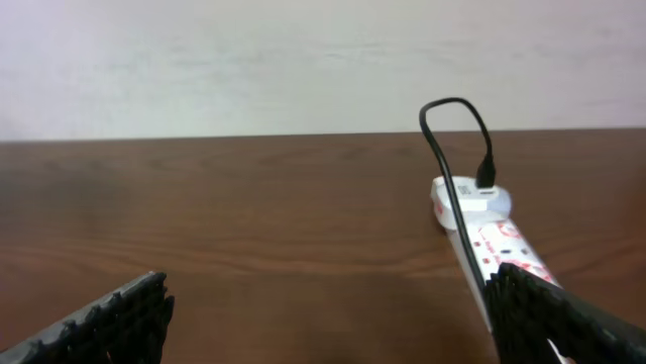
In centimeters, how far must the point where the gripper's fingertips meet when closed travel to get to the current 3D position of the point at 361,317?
20.0

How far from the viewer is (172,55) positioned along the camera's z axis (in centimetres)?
56.1

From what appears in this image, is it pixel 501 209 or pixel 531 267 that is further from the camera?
pixel 501 209

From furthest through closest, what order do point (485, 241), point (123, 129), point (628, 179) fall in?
point (123, 129)
point (628, 179)
point (485, 241)

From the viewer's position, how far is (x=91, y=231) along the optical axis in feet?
1.311

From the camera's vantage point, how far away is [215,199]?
0.443 metres

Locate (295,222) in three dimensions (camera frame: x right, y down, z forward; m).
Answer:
(-0.029, 0.050, 0.389)

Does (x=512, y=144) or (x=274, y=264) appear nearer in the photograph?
(x=274, y=264)

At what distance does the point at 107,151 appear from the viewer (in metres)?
0.609

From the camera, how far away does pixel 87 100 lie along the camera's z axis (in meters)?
0.611

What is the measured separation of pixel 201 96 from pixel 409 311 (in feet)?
1.661

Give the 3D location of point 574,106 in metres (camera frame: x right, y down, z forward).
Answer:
(0.442, -0.127, 0.562)

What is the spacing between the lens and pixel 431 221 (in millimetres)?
375

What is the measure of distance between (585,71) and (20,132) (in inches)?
41.44

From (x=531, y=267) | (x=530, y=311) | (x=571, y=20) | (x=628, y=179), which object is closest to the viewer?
(x=530, y=311)

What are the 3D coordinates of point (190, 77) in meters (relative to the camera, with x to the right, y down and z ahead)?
(-0.230, -0.182, 0.578)

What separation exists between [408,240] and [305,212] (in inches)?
5.01

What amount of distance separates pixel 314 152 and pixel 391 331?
1.111 feet

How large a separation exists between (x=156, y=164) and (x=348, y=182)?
1.069 ft

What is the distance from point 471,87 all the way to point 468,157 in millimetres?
140

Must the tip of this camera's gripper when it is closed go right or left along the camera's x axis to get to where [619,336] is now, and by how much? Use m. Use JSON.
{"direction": "right", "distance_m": 0.054}

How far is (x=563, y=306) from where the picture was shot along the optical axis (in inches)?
2.71

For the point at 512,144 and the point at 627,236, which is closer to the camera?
the point at 627,236

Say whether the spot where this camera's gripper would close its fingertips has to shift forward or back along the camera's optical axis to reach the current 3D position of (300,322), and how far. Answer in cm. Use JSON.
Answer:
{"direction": "forward", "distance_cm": 17.9}

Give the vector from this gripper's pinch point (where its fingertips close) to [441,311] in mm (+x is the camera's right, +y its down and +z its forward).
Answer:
(103, 76, 179)

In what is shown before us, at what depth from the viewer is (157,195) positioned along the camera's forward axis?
46.0cm

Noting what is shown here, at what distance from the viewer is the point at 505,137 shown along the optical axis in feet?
1.852
